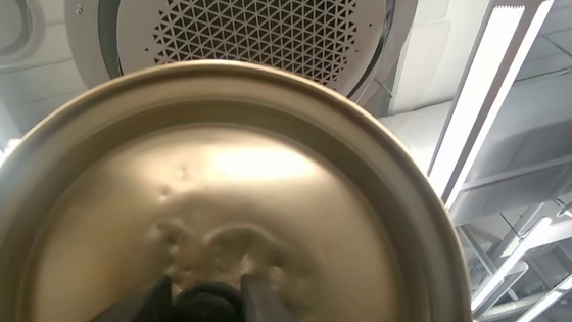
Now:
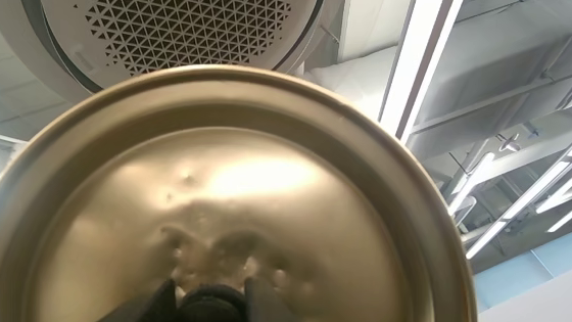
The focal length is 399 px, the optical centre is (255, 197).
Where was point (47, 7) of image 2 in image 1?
[122, 48]
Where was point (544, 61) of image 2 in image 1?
out of view
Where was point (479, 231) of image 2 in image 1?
[530, 300]
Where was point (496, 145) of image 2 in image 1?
[554, 210]
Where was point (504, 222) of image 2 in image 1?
[559, 293]
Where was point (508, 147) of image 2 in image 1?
[566, 213]
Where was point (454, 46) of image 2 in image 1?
[510, 105]
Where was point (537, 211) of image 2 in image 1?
out of view
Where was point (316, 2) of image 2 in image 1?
[372, 56]
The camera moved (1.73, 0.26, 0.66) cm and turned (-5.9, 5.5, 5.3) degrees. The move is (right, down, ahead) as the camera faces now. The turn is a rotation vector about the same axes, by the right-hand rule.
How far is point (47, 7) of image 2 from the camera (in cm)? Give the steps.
Match in image 1: (122, 48)
Lens distortion: small
With the camera's turn undone = (122, 48) rotated by (5.9, -5.5, -5.3) degrees = (54, 8)
Shift in x = 54 - 47 = 7 px, too small to triangulate
Estimated depth ~ 100.6 cm
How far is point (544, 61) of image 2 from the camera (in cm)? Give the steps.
Match in image 1: out of view, so can't triangulate
Estimated depth ~ 277.0 cm
